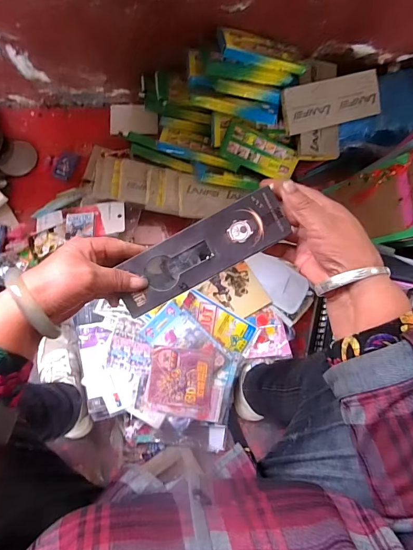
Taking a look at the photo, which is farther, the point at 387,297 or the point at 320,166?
the point at 320,166

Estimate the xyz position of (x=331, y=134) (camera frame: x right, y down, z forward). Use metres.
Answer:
(0.265, -0.303, 0.769)

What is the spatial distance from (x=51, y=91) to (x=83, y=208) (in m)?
0.307

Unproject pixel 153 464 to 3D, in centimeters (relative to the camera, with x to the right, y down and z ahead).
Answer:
(-11.5, 40.1, 71.4)

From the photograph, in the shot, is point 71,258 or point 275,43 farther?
point 275,43

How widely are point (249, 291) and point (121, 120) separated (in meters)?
0.528

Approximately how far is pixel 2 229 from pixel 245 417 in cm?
67.0

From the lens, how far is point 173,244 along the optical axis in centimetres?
34.3

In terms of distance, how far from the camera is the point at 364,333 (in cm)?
30.0

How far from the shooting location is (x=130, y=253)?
35.2 centimetres

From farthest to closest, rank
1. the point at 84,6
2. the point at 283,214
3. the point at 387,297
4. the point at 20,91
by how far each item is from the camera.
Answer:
the point at 20,91 > the point at 84,6 > the point at 283,214 > the point at 387,297

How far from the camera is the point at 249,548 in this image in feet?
0.742

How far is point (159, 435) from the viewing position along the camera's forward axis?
706 mm

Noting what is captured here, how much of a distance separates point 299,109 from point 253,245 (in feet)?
1.668

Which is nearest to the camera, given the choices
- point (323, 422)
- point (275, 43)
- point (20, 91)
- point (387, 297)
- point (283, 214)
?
point (387, 297)

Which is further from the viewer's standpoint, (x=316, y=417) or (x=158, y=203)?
(x=158, y=203)

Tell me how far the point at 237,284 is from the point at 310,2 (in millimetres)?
546

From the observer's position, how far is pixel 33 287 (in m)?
0.284

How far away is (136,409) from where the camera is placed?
0.669 m

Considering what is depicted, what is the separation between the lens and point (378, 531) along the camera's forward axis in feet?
0.808

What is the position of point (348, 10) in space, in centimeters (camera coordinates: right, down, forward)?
(26.6, -50.2, 68.1)

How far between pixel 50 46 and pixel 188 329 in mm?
641

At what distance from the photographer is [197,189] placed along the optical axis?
0.754m
